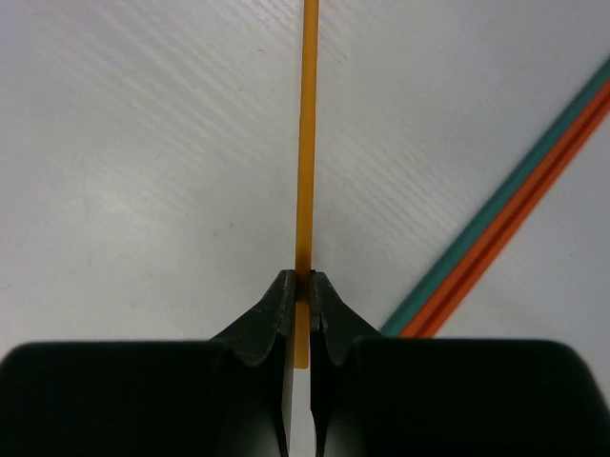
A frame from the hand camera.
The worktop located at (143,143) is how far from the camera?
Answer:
15.0cm.
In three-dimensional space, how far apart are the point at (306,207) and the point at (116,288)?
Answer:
9.3cm.
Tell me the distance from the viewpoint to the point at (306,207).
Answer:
16.1cm.
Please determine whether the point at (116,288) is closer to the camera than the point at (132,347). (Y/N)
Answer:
N.
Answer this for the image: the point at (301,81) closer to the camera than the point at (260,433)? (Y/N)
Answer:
N.
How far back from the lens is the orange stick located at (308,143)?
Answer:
15.4cm.
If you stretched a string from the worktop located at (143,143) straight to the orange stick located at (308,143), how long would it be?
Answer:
6.6cm.
